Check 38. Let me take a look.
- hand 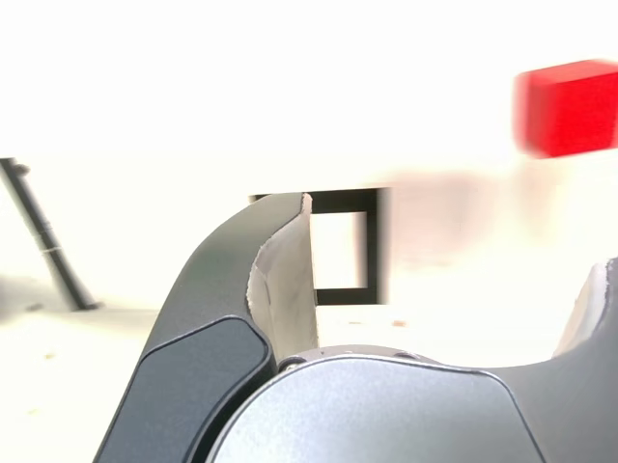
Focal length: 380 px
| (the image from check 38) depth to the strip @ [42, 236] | 0.311 m |
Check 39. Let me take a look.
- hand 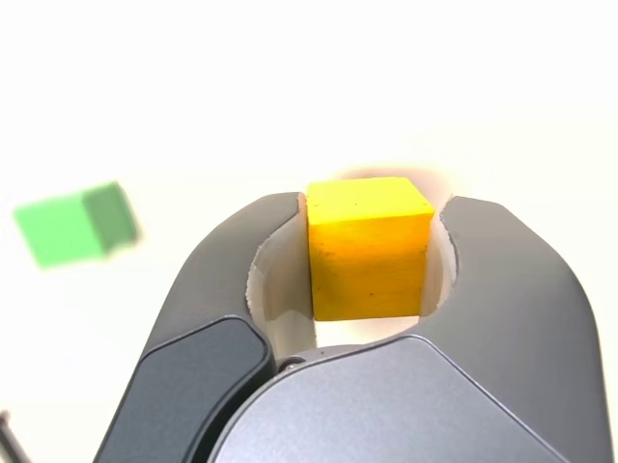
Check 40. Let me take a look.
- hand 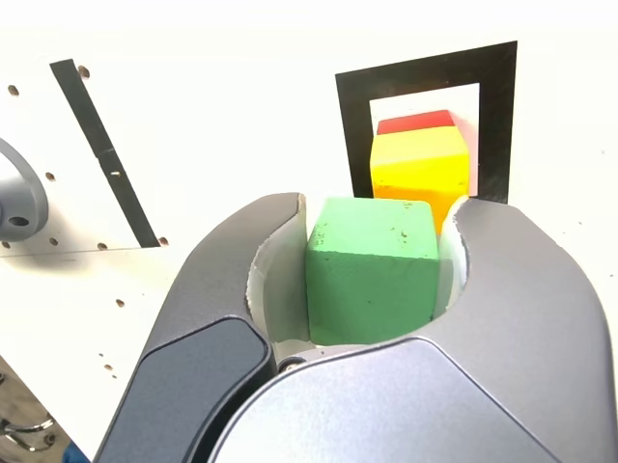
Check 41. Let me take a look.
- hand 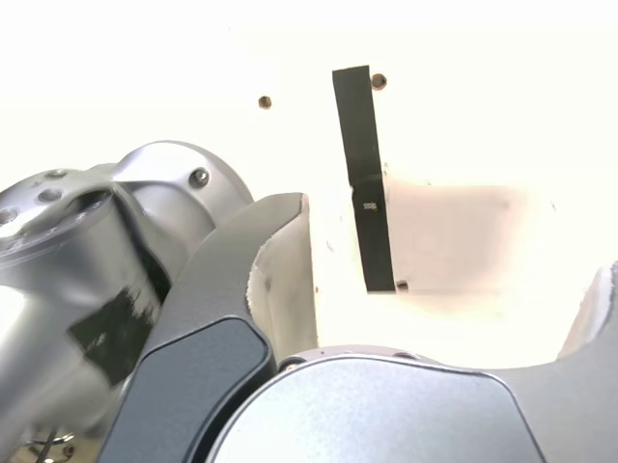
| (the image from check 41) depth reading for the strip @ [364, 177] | 0.226 m |
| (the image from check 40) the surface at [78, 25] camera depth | 0.237 m |
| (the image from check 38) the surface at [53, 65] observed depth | 0.240 m |
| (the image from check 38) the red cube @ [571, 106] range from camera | 0.189 m |
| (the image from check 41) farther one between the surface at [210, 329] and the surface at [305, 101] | The surface at [305, 101] |
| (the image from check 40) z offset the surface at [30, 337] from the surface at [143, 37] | 0.203 m |
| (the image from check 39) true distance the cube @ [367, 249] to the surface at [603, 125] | 0.191 m |
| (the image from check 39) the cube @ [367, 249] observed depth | 0.110 m |
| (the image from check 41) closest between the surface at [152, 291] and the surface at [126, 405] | The surface at [126, 405] |
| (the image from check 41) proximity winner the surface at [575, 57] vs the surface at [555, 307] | The surface at [575, 57] |
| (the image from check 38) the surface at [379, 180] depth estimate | 0.261 m |
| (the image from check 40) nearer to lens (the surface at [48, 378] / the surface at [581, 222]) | The surface at [581, 222] |
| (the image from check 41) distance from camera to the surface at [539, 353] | 0.266 m |
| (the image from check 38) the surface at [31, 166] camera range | 0.279 m |
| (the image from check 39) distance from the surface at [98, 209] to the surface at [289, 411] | 0.186 m |
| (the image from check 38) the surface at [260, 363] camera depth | 0.065 m |
